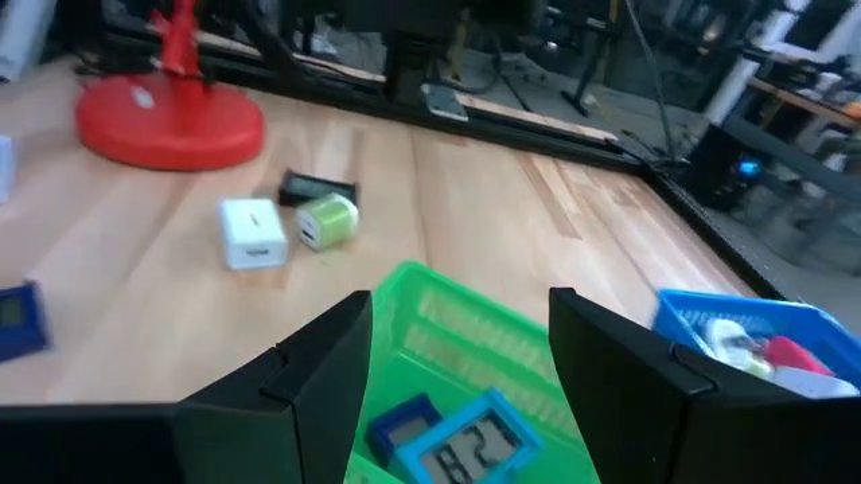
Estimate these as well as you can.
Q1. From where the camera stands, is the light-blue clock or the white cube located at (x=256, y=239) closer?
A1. the light-blue clock

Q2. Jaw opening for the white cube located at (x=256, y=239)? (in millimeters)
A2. 35 mm

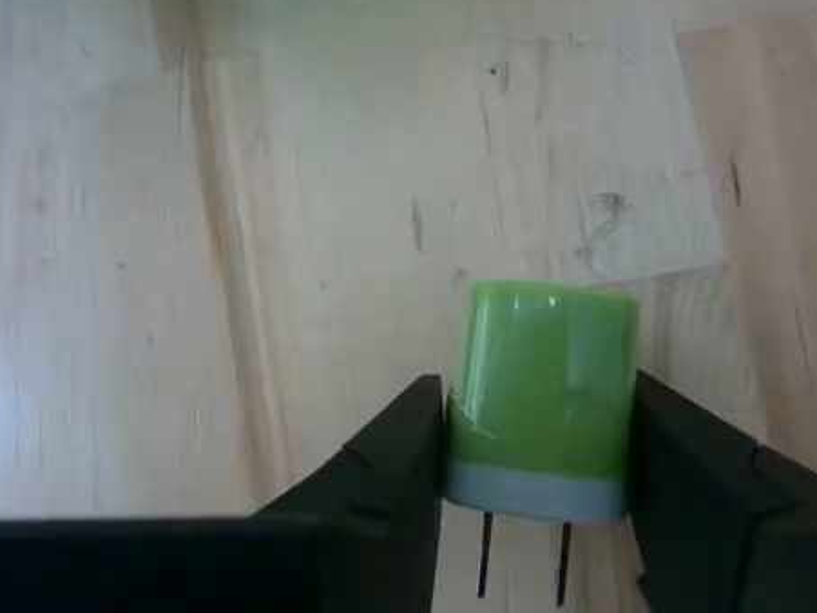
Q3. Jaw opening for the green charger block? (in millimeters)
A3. 26 mm

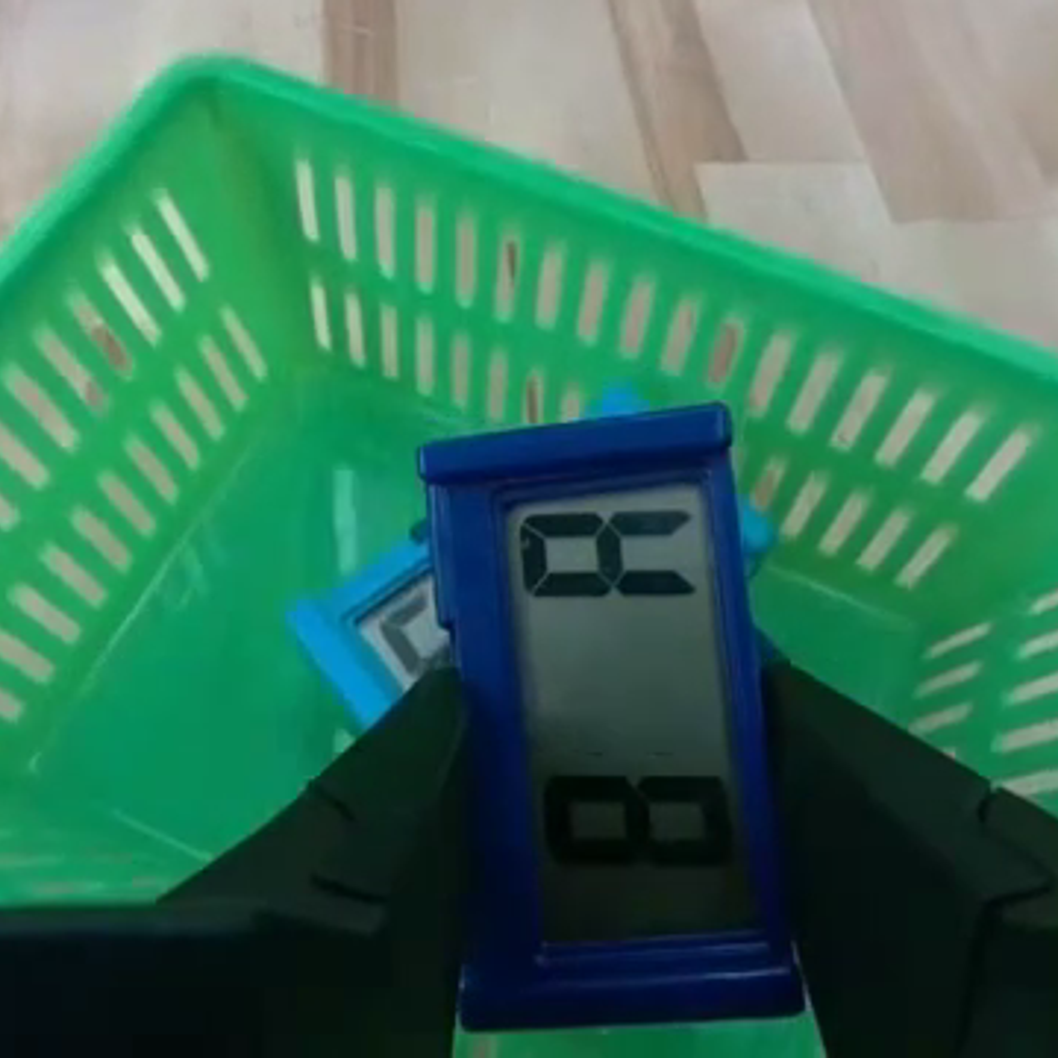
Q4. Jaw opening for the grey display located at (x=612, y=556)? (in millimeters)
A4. 19 mm

